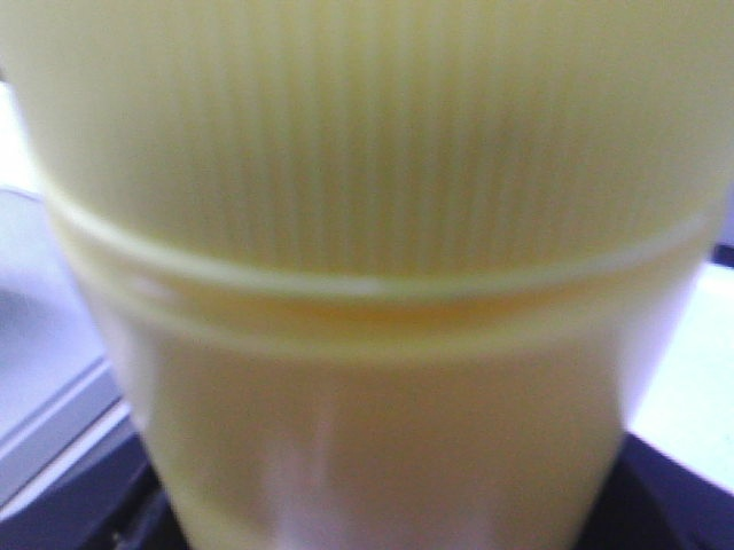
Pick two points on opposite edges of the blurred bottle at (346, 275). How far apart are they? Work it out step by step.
True size ≈ 16.6 cm
Opposite edges: (75, 275), (693, 275)
Size in pixels = 693 - 75 = 618 px
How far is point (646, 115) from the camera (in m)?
0.125
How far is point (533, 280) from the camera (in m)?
0.136
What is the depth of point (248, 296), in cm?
12.4
